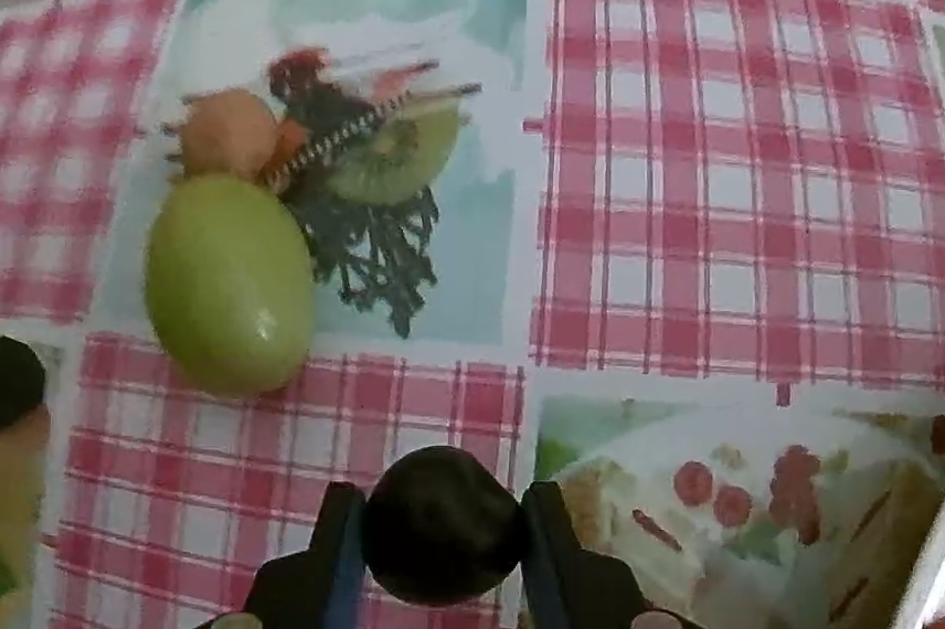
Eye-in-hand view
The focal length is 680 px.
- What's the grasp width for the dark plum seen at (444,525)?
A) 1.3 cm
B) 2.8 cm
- B)
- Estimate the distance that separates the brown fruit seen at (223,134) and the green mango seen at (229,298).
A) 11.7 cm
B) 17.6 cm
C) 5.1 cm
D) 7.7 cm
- C)
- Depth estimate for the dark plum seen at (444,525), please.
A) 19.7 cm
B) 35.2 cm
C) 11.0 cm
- C)
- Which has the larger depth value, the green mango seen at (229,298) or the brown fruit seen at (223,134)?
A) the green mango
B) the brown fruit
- B)
